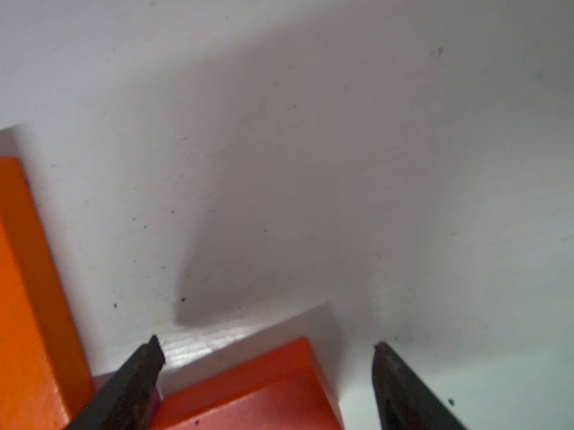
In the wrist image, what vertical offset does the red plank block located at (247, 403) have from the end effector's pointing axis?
12 mm down.
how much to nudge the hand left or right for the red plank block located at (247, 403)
4 mm to the left.
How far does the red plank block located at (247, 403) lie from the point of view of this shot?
95 mm.
